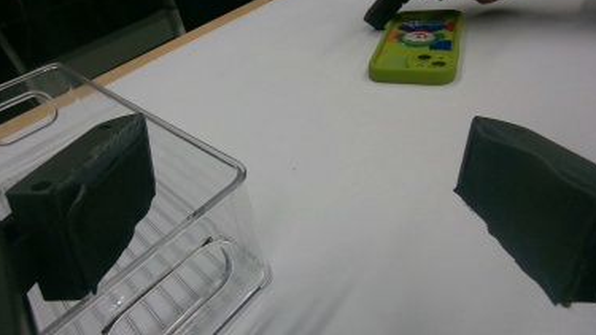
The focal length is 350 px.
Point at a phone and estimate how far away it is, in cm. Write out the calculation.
Pixel: (415, 56)
Opposite edges: (377, 46), (458, 46)
Span in pixels = 458 − 377 = 81 px
True span ≈ 7.4 cm
Distance from the camera = focal length × true span / span in pixels = 350 × 7.4 / 81 = 32.0 cm
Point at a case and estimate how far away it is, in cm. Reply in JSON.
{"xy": [188, 275], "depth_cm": 18.5}
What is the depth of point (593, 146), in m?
0.213
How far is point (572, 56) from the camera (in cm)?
29.8
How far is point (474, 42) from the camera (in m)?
0.350
